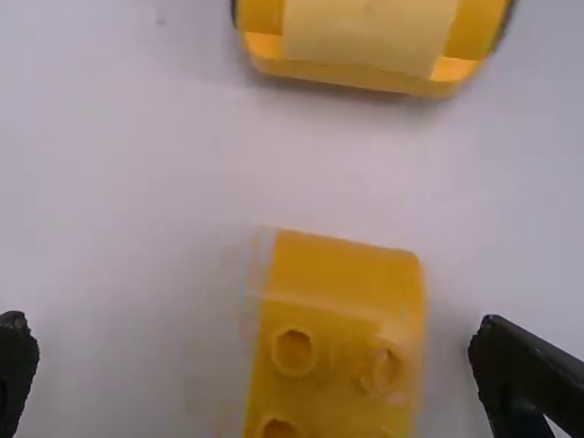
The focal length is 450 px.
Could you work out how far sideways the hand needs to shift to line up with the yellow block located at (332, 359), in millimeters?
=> 15 to the right
